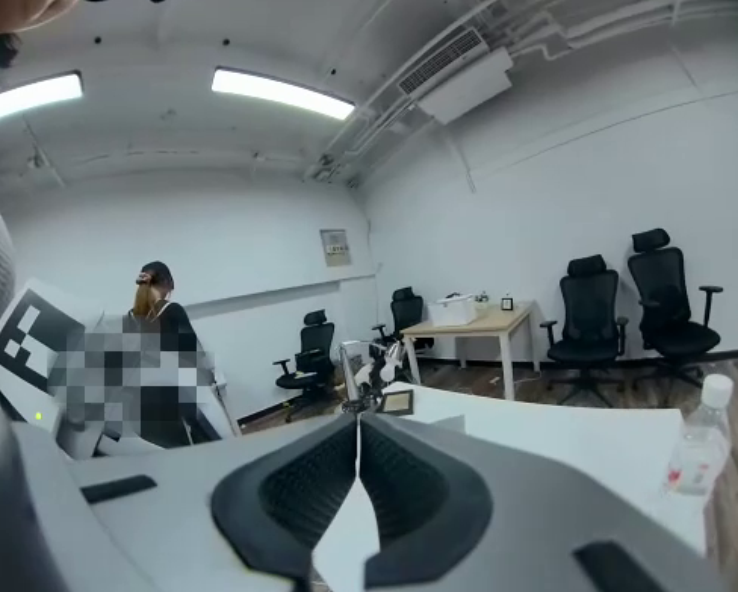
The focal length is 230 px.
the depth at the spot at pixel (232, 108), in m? 1.70 m.
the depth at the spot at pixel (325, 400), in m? 2.49 m.
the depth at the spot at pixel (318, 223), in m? 3.09 m.
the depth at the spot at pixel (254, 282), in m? 2.46 m.
